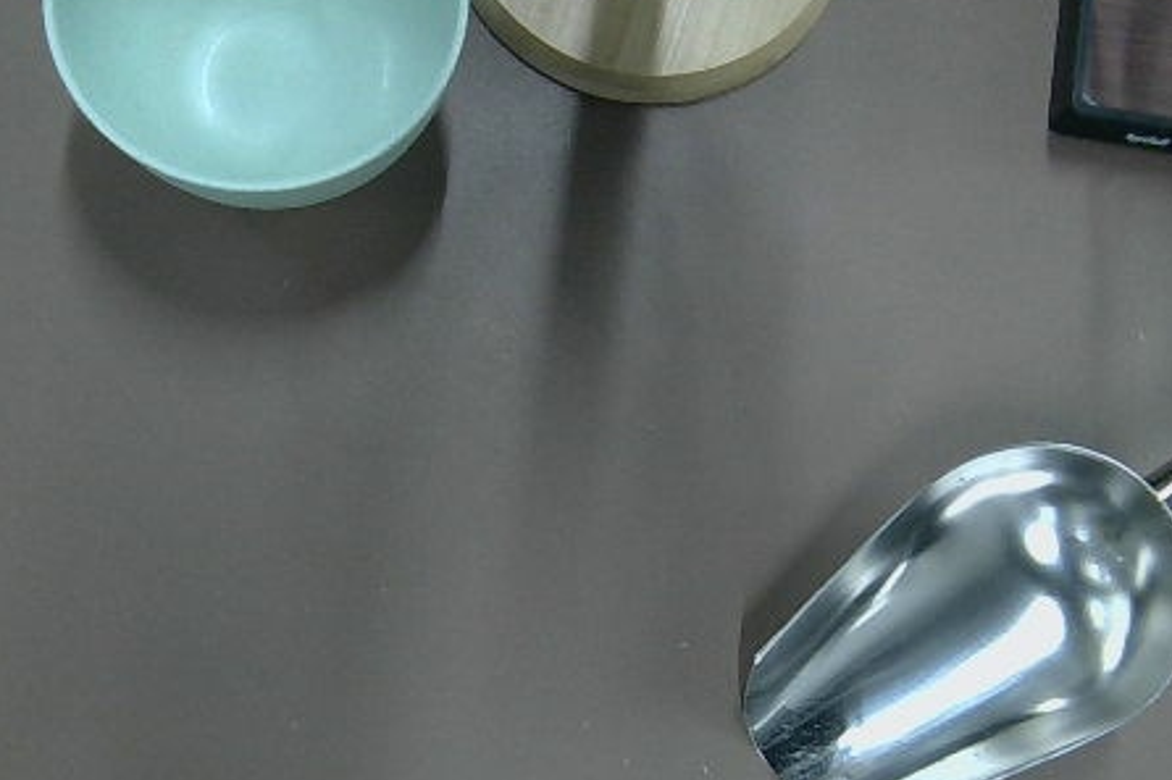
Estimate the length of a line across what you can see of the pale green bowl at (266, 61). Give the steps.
Physical size ~ 12.5 cm
Edge pixels: (56, 63), (455, 63)
Size in the image = 455 - 56 = 399 px
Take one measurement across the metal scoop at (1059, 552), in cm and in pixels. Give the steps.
Physical size ~ 9.3 cm
Edge pixels: (1013, 451), (1134, 716)
Size in the image = sqrt((1134 - 1013)**2 + (716 - 451)**2) = 291 px
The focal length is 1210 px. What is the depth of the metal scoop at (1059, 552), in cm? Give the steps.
Depth = focal length * physical size / size in the image = 1210 * 9.3 / 291 = 38.7 cm
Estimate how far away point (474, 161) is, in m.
0.441
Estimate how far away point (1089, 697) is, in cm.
39.7
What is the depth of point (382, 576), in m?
0.419
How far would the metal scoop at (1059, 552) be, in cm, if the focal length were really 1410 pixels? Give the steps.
Depth = focal length * physical size / size in the image = 1410 * 9.3 / 291 = 45.1 cm
